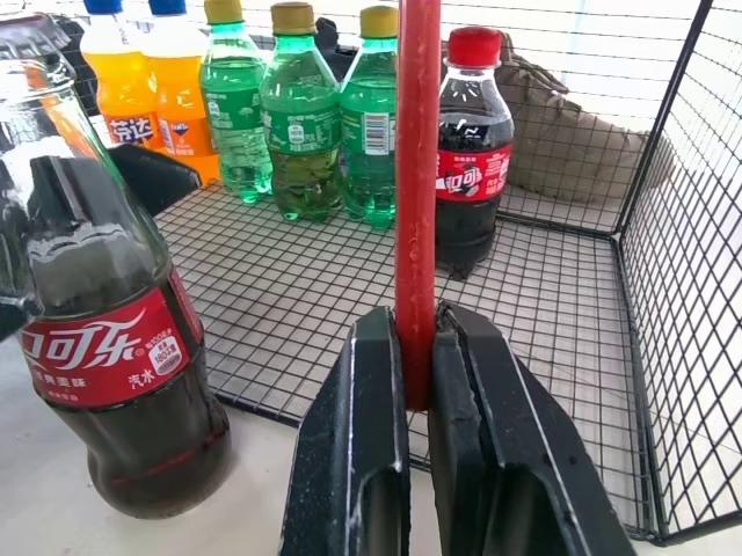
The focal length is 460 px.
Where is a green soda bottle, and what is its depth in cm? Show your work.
Position in the image: (299, 95)
Edges: (263, 111), (339, 111)
Size in pixels = 339 - 263 = 76 px
Actual size ≈ 5.5 cm
Distance from the camera = focal length × actual size / size in pixels = 460 × 5.5 / 76 = 33.3 cm
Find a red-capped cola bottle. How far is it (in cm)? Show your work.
Position in the image: (475, 130)
Edges: (470, 273), (480, 26)
Size in pixels = √((480 - 470)² + (273 - 26)²) = 247 px
Actual size ≈ 15.0 cm
Distance from the camera = focal length × actual size / size in pixels = 460 × 15.0 / 247 = 27.9 cm
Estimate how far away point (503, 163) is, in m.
0.27
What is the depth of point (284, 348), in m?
0.26
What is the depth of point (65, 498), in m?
0.20
